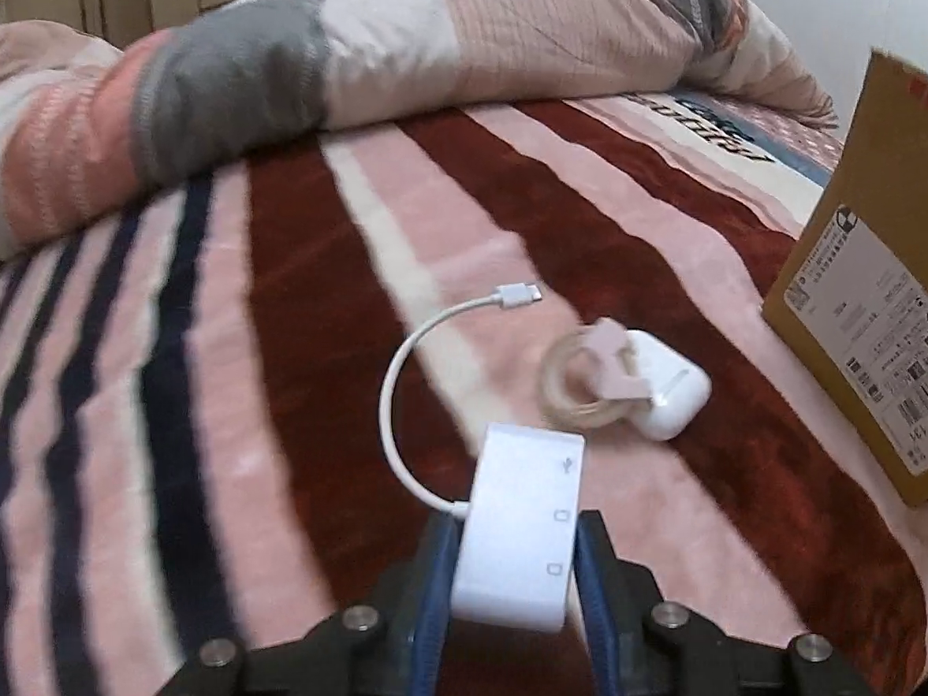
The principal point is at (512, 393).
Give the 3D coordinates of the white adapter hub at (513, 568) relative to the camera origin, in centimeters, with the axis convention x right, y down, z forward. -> (0.0, 4.0, 11.0)
